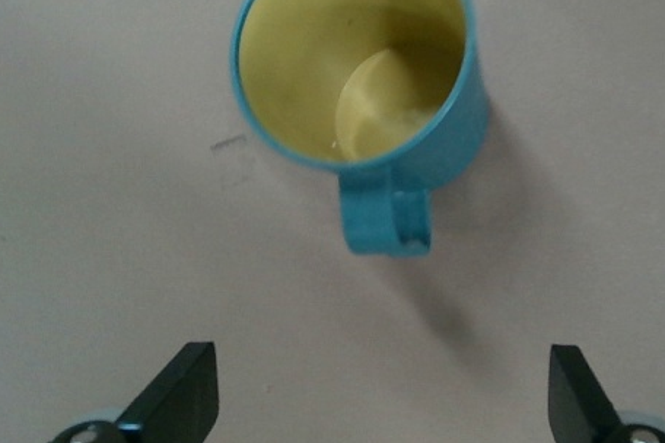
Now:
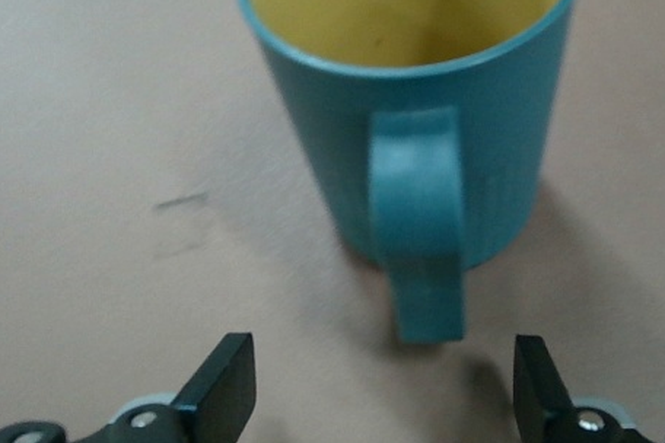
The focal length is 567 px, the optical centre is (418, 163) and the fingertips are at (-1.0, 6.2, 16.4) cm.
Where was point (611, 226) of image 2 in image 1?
[544, 145]
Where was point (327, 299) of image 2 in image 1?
[341, 237]
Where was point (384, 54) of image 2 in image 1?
[355, 30]
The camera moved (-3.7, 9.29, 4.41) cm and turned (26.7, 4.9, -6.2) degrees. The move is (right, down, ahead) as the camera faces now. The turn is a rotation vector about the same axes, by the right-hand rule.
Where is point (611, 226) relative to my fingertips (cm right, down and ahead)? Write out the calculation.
Same point in image 1: (544, 145)
Lens distortion: small
With the camera's turn undone = (544, 145) rotated by (-26.7, -4.9, 6.2) degrees = (490, 437)
Parallax in y = 437 - 226 = 211 px
Pixels from centre = 437 - 163 = 274 px
Depth = (focal length * move down - pixels from centre * move ahead) / parallax = (567 * 9.29 - 274 * 4.41) / 211 = (5267.43 - 1208.34) / 211 = 4059.09 / 211 = 19.2 cm
Right of the camera = (x - centre x) * depth / focal length = (611 - 418) * 19.2 / 567 = 6.5 cm
Down from the camera = (y - centre y) * depth / focal length = (226 - 163) * 19.2 / 567 = 2.1 cm
Offset = (right, down, depth) - fingertips = (6.5, 2.1, 19.2) - (-1.0, 6.2, 16.4) = (7.5, -4.1, 2.8) cm
If I closed now, would that point be between the fingertips? no
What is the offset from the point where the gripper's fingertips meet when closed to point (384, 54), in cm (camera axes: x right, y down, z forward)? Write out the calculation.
Same point in image 1: (355, 30)
Lens distortion: small
With the camera's turn undone = (355, 30) rotated by (-26.7, -4.9, 6.2) degrees = (305, 290)
Parallax in y = 290 - 54 = 236 px
Pixels from centre = 290 - 163 = 127 px
Depth = (focal length * move down - pixels from centre * move ahead) / parallax = (567 * 9.29 - 127 * 4.41) / 236 = (5267.43 - 560.07) / 236 = 4707.36 / 236 = 19.9 cm
Right of the camera = (x - centre x) * depth / focal length = (384 - 418) * 19.9 / 567 = -1.2 cm
Down from the camera = (y - centre y) * depth / focal length = (54 - 163) * 19.9 / 567 = -3.8 cm
Offset = (right, down, depth) - fingertips = (-1.2, -3.8, 19.9) - (-1.0, 6.2, 16.4) = (-0.2, -10.0, 3.5) cm
If I closed now, would that point be between the fingertips? no
